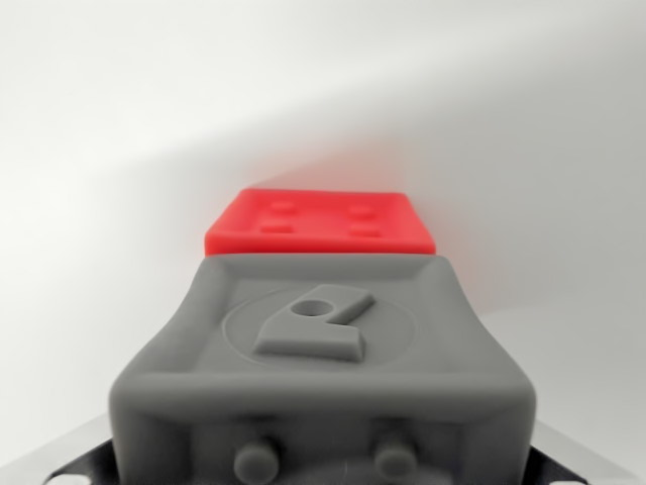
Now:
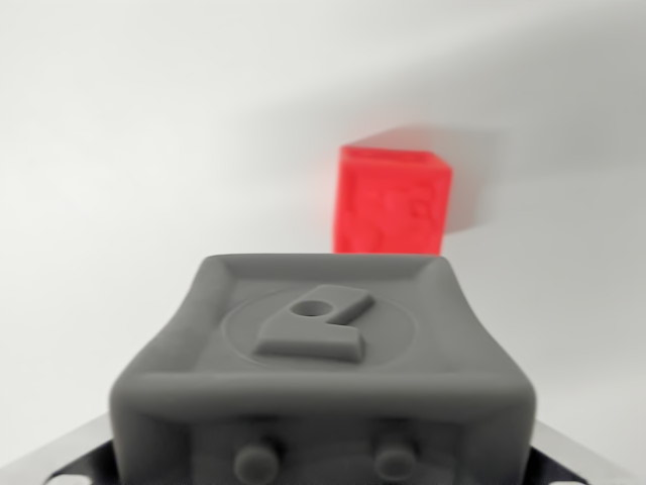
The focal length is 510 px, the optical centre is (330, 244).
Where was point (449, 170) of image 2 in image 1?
[431, 248]
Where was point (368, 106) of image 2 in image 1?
[285, 117]
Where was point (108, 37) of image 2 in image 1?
out of view
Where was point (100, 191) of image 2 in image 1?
out of view
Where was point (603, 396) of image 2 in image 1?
out of view
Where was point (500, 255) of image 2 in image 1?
[530, 359]
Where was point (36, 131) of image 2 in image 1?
out of view
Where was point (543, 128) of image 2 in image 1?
[602, 144]
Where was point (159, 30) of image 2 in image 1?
out of view
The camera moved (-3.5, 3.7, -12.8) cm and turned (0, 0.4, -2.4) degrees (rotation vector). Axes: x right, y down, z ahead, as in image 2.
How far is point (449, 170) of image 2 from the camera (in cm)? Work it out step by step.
In image 1: (431, 248)
Lens distortion: small
With the camera's turn undone = (431, 248) rotated by (0, -0.4, 2.4) degrees = (427, 252)
Shift in y = 252 − 170 = 82 px
Pixels from centre = 252 − 244 = 8 px
Depth = (focal length × move down − pixels from centre × move ahead) / shift = (510 × 3.7 − 8 × (-12.8)) / 82 = (1887 − (-102.4)) / 82 = 1989.4 / 82 = 24.3 cm
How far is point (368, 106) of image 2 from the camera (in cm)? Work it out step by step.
In image 1: (285, 117)
Lens distortion: small
With the camera's turn undone = (285, 117) rotated by (0, -0.4, 2.4) degrees = (287, 115)
Shift in x = 287 − 368 = -81 px
Pixels from centre = 287 − 330 = -43 px
Depth = (focal length × move right − pixels from centre × move ahead) / shift = (510 × (-3.5) − (-43) × (-12.8)) / (-81) = (-1785 − 550.4) / (-81) = -2335.4 / (-81) = 28.8 cm
